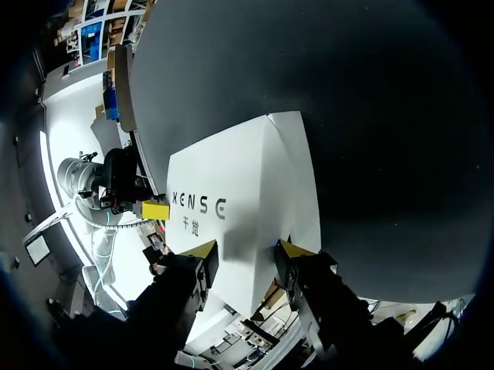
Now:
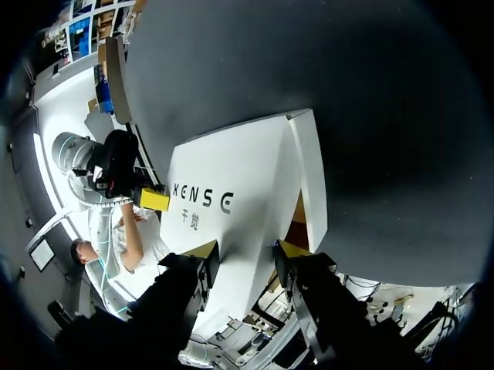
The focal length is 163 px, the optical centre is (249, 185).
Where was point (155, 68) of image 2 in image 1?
[157, 76]
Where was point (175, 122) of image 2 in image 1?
[172, 131]
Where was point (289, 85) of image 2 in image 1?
[277, 87]
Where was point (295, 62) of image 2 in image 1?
[282, 63]
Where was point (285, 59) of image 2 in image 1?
[273, 61]
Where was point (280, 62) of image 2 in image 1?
[268, 64]
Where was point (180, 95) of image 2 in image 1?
[177, 103]
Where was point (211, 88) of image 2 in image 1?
[205, 95]
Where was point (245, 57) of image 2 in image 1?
[236, 62]
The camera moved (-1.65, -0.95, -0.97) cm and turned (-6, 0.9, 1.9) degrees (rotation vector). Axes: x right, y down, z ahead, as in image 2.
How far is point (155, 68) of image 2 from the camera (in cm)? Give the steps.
Same point in image 1: (157, 76)
Lens distortion: too large to triangulate
Depth: about 25.9 cm
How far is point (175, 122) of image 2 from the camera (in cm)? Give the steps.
Same point in image 1: (172, 131)
Lens distortion: too large to triangulate
Depth: about 30.2 cm
